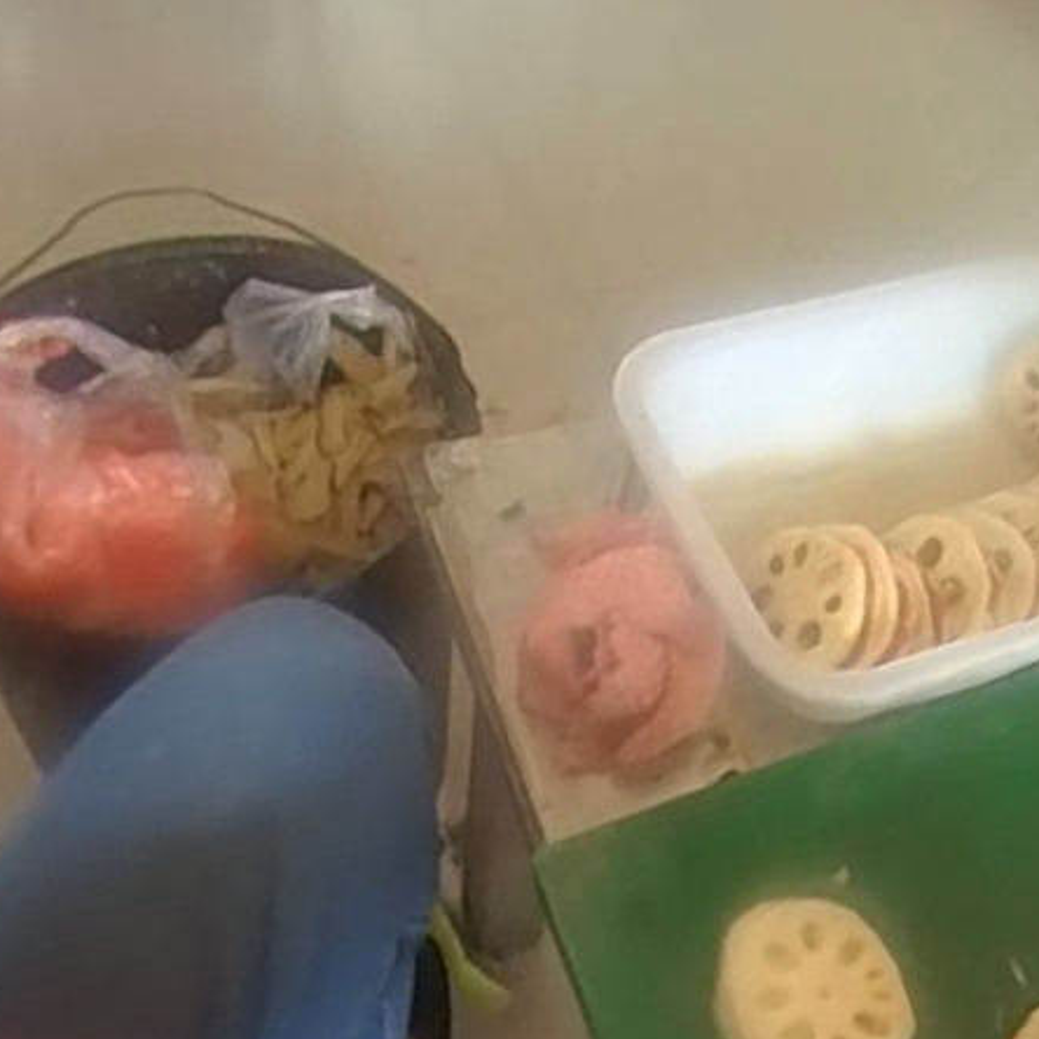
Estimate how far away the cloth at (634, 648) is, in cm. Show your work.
Opposite edges: (620, 515), (620, 780)
Actual size: about 11.2 cm
Size in the image = 780 - 515 = 265 px
Focal length: about 1340 px
Depth = focal length * actual size / size in the image = 1340 * 11.2 / 265 = 56.6 cm
